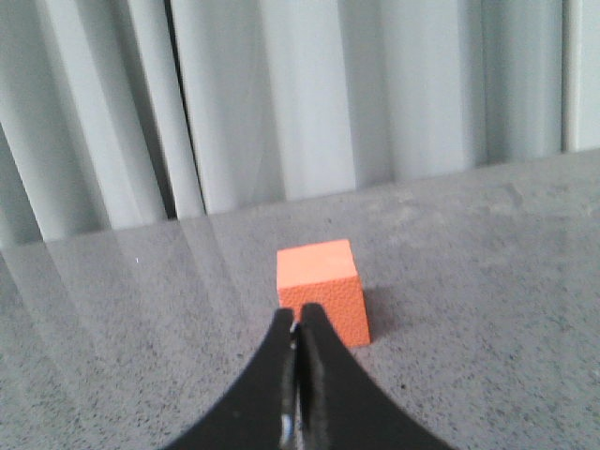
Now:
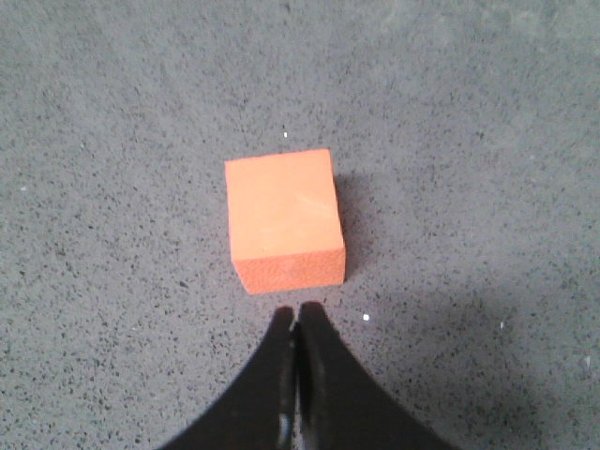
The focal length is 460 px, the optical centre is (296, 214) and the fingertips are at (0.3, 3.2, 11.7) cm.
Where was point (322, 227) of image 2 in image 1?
[343, 268]
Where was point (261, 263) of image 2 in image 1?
[298, 295]
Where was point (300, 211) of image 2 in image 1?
[327, 263]
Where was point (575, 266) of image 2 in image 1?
[569, 318]
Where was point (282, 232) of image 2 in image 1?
[314, 272]
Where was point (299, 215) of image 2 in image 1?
[326, 265]
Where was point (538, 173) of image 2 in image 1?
[526, 273]
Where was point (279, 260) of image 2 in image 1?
[312, 291]
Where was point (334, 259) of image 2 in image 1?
[353, 292]
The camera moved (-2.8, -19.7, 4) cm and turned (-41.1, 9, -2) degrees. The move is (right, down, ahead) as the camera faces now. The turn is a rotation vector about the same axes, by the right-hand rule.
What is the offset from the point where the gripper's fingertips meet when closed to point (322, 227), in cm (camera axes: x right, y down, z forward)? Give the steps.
In image 1: (343, 268)
Lens distortion: small
With the camera's turn undone = (343, 268) rotated by (41.1, -9, 2) degrees = (274, -101)
Disparity in y = -101 - 227 = -328 px
Pixels from centre = -101 - 214 = -315 px
Depth = (focal length × move down - pixels from centre × move ahead) / disparity = (460 × (-19.7) - (-315) × 4) / (-328) = (-9062 - (-1260)) / (-328) = -7802 / (-328) = 23.8 cm
Right of the camera = (x - centre x) × depth / focal length = (322 - 296) × 23.8 / 460 = 1.3 cm
Down from the camera = (y - centre y) × depth / focal length = (227 - 214) × 23.8 / 460 = 0.7 cm
Offset = (right, down, depth) - fingertips = (1.3, 0.7, 23.8) - (0.3, 3.2, 11.7) = (1.0, -2.5, 12.1) cm
Is that point where the fingertips would close? no
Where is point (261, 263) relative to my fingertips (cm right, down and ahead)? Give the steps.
In image 1: (298, 295)
Lens distortion: small
With the camera's turn undone = (298, 295) rotated by (41.1, -9, 2) degrees = (220, -67)
Disparity in y = -67 - 263 = -330 px
Pixels from centre = -67 - 214 = -281 px
Depth = (focal length × move down - pixels from centre × move ahead) / disparity = (460 × (-19.7) - (-281) × 4) / (-330) = (-9062 - (-1124)) / (-330) = -7938 / (-330) = 24.1 cm
Right of the camera = (x - centre x) × depth / focal length = (261 - 296) × 24.1 / 460 = -1.8 cm
Down from the camera = (y - centre y) × depth / focal length = (263 - 214) × 24.1 / 460 = 2.6 cm
Offset = (right, down, depth) - fingertips = (-1.8, 2.6, 24.1) - (0.3, 3.2, 11.7) = (-2.1, -0.6, 12.4) cm
Is that point where the fingertips would close? no
